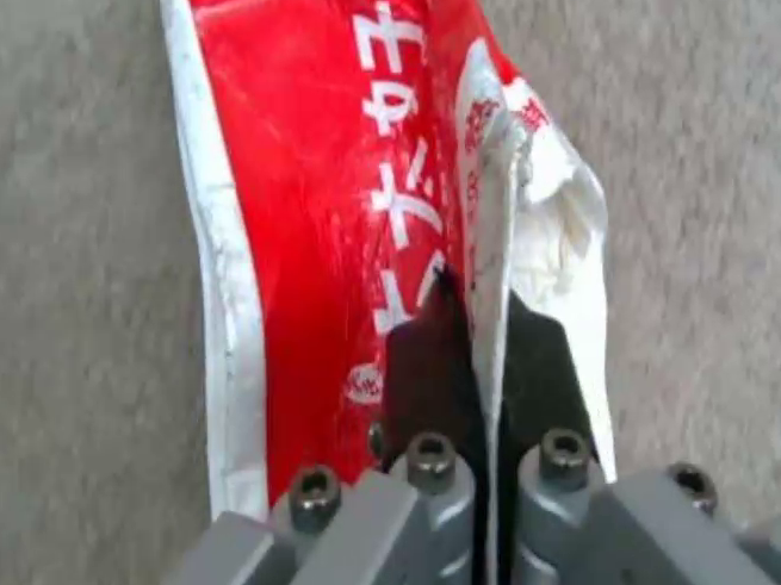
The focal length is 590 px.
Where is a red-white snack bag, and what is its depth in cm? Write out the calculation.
Position in the image: (366, 145)
Edges: (200, 251), (604, 211)
Apparent span = √((604 − 200)² + (251 − 211)²) = 406 px
Real span ≈ 9.4 cm
Depth = focal length × real span ÷ apparent span = 590 × 9.4 ÷ 406 = 13.7 cm
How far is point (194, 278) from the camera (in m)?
0.12
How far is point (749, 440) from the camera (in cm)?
15.9
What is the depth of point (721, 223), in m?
0.16
